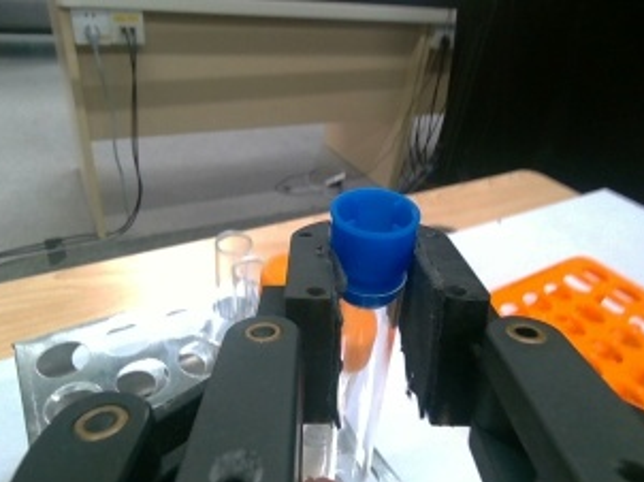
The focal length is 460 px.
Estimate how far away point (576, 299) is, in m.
0.287
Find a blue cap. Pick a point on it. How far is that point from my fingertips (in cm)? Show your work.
Where the fingertips would meet: pixel (358, 264), depth ≈ 11.2 cm
Blue cap: pixel (376, 216), depth ≈ 11.3 cm
Ahead = object depth − fingertip depth = 11.3 − 11.2 = 0.1 cm
Right of the fingertips ≈ 0.5 cm
Down from the fingertips ≈ -1.2 cm
Total distance = √(ahead² + right² + down²) = √(0.1² + 0.5² + (-1.2)²) = 1.3 cm
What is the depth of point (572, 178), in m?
1.240
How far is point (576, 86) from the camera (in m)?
1.180
